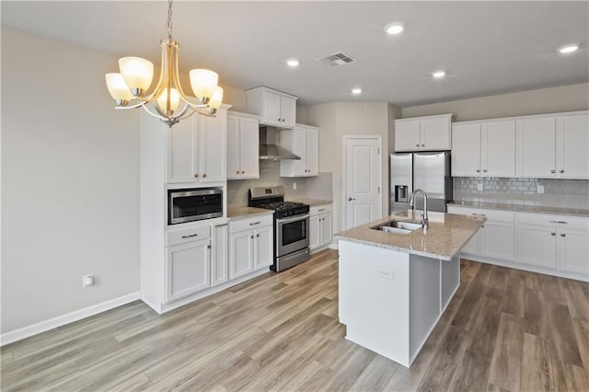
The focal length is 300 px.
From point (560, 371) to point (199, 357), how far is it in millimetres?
2676

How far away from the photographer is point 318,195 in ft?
18.3

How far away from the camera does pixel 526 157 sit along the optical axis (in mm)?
4367

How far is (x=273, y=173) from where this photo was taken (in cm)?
509

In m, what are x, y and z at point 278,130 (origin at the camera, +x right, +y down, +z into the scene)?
(-0.27, -1.11, 5.04)

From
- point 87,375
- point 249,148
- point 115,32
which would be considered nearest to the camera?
point 87,375

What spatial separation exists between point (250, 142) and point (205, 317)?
236 cm

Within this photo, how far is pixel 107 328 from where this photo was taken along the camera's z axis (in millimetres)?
2795

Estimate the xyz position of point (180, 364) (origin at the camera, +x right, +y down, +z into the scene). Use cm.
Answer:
(-86, 128, 226)

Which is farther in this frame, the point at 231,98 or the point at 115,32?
the point at 231,98

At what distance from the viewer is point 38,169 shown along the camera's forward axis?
2.67 m

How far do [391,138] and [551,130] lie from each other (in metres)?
2.23

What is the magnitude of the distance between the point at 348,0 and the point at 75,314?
3.70 m

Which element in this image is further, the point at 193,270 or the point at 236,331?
the point at 193,270

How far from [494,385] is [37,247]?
12.6ft

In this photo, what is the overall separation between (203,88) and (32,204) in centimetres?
206

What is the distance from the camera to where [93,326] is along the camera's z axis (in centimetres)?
283

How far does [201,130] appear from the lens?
3297mm

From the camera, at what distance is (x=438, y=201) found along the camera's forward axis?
4.88 m

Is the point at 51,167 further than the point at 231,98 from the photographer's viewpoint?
No

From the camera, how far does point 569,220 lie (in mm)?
3879

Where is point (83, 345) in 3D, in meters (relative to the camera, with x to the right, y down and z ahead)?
(-1.79, 1.27, 2.52)

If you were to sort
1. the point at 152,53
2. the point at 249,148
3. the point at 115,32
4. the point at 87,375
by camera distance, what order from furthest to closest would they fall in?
the point at 249,148 > the point at 152,53 > the point at 115,32 > the point at 87,375
